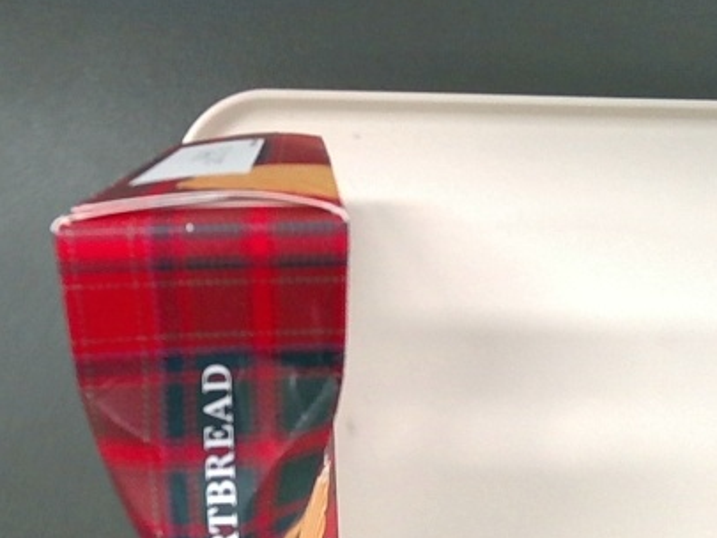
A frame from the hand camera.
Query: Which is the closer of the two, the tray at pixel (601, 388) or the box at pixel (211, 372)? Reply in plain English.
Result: the box
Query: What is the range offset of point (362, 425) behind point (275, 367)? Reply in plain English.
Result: 17.0 centimetres farther.
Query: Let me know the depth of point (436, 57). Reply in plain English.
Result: It's roughly 27.7 centimetres from the lens.
